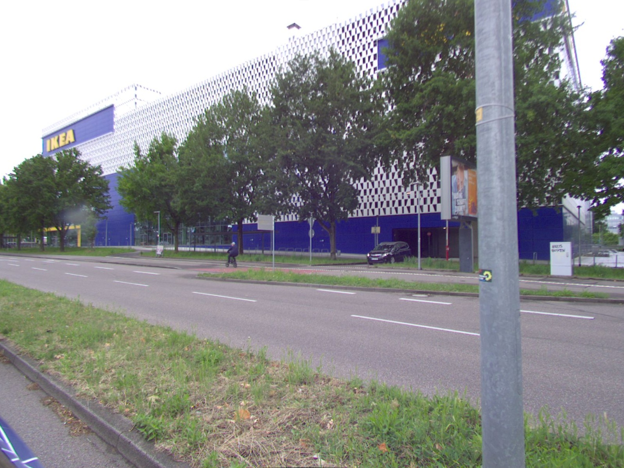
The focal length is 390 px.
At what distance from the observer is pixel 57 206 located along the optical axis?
54514mm

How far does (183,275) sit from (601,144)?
2390 centimetres

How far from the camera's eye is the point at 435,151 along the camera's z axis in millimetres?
28435

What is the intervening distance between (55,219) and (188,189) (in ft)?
121

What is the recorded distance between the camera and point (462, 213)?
60.9ft

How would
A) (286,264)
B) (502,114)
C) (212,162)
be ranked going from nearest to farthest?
(502,114), (286,264), (212,162)

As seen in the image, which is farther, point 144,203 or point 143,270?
point 144,203

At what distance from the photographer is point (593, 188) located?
20.8m

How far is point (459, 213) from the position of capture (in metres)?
18.2

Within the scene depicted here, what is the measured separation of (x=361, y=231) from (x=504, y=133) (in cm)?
4381

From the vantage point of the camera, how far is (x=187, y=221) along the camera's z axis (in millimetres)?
48069

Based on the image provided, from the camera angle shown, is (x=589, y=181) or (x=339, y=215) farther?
(x=339, y=215)

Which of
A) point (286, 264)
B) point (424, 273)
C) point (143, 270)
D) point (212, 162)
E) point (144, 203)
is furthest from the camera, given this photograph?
point (144, 203)

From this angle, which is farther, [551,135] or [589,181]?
[589,181]

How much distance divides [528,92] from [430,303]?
9.06 meters

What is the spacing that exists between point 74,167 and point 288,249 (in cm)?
3863

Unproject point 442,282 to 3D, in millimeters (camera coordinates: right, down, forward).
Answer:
(5091, 1831, 15224)

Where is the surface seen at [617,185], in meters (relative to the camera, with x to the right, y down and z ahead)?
(17.02, -2.65, 21.94)

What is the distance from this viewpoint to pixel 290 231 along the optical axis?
51.9m

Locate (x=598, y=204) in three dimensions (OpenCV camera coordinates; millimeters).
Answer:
(16737, -1660, 22957)

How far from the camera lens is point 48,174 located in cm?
5504

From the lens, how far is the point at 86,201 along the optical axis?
2219 inches

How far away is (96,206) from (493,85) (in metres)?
65.0
